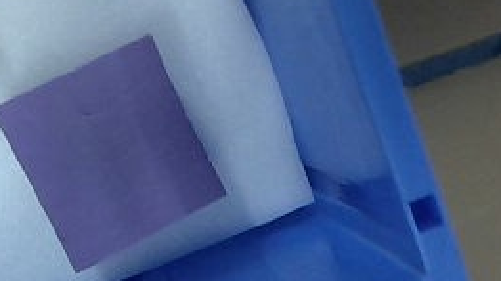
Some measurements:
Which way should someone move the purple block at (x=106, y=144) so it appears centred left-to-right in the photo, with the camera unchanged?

right

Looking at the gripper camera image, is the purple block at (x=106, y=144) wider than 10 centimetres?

no

